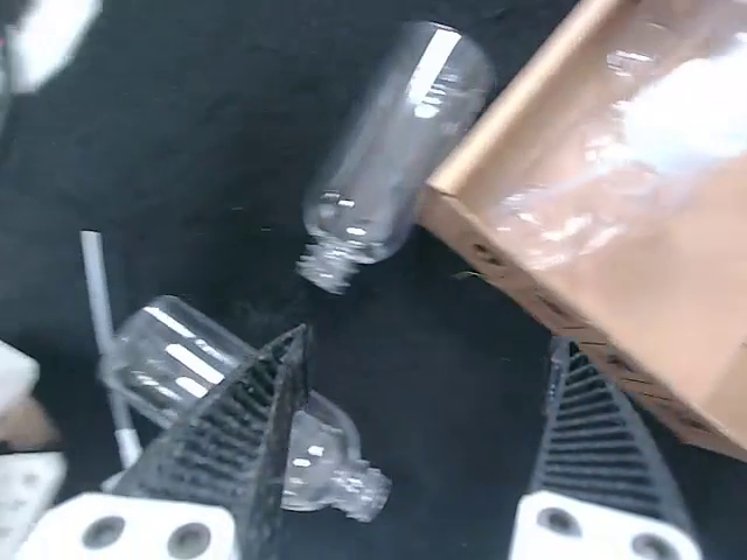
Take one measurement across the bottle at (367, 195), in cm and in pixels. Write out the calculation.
Actual span ~ 11.4 cm
Opposite edges: (316, 283), (463, 35)
Span in the image = sqrt((463 - 316)**2 + (283 - 35)**2) = 288 px
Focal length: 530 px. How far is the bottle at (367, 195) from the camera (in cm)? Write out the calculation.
Depth = focal length * actual span / span in the image = 530 * 11.4 / 288 = 21.0 cm
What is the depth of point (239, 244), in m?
0.232
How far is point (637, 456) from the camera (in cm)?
9.3
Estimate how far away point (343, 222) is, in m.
0.202
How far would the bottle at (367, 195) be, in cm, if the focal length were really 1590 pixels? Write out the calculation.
Depth = focal length * actual span / span in the image = 1590 * 11.4 / 288 = 62.9 cm
